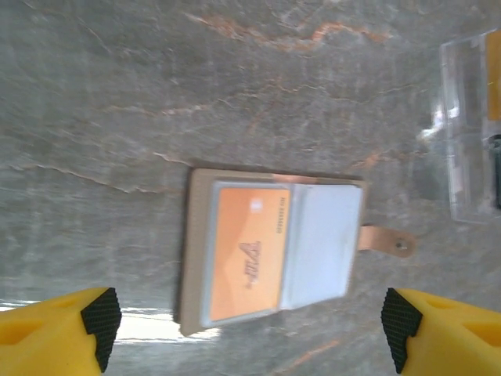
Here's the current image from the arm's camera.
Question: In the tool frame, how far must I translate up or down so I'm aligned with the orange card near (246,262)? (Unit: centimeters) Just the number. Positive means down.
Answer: 6.0

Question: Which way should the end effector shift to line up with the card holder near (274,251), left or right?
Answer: right

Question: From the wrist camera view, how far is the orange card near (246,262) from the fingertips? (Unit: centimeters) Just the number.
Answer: 11.0

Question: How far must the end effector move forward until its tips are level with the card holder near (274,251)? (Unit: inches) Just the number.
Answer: 4.1

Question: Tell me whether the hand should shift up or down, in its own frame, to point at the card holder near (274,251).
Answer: down

